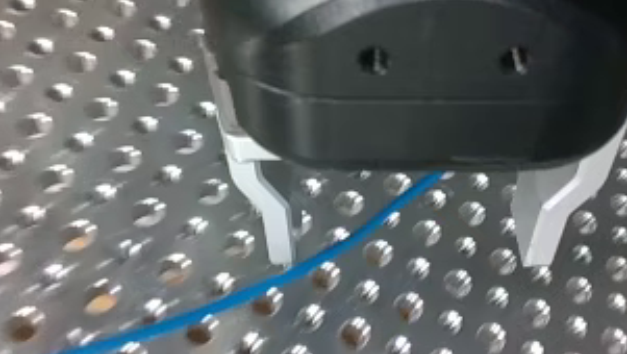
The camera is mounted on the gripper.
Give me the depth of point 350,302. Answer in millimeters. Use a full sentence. The picture puts point 350,302 at a depth of 191 millimeters.
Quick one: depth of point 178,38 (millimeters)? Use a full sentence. The distance between the lens and point 178,38 is 233 millimeters.
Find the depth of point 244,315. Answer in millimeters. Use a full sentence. The distance between the lens and point 244,315 is 183 millimeters.
